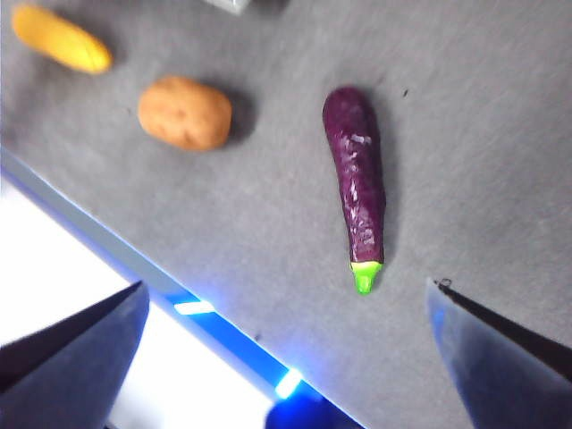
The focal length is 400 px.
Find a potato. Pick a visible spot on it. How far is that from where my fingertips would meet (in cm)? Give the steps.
Where the fingertips would meet: pixel (292, 290), depth ~ 13.4 cm
Potato: pixel (183, 112), depth ~ 34.0 cm
Ahead = object depth - fingertip depth = 34.0 - 13.4 = 20.6 cm
Right of the fingertips ~ -9.2 cm
Down from the fingertips ~ -11.1 cm
Distance = sqrt(ahead**2 + right**2 + down**2) = sqrt(20.6**2 + (-9.2)**2 + (-11.1)**2) = 25.1 cm
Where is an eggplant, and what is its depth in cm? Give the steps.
Location: (350, 124)
Opposite edges: (343, 86), (378, 271)
Apparent span = sqrt((378 - 343)**2 + (271 - 86)**2) = 188 px
True span ~ 15.0 cm
Depth = focal length * true span / apparent span = 400 * 15.0 / 188 = 31.9 cm
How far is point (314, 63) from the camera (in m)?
0.366
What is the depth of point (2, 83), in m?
0.479
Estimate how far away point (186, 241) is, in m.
0.391
